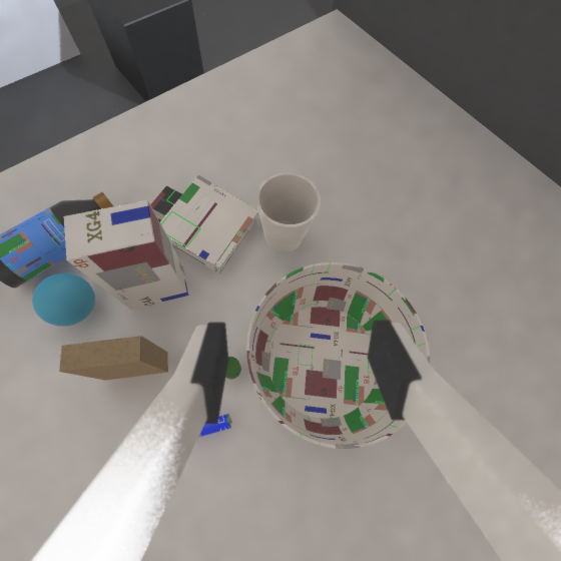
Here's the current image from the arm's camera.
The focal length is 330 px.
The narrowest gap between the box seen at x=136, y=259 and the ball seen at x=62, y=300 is 2.9 centimeters.
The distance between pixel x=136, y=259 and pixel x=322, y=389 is 23.1 centimeters.
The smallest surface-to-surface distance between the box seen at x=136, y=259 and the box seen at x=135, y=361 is 5.4 centimeters.
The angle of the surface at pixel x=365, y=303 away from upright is 16°.
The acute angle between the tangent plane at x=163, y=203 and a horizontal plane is 0°.
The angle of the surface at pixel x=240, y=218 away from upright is 82°.
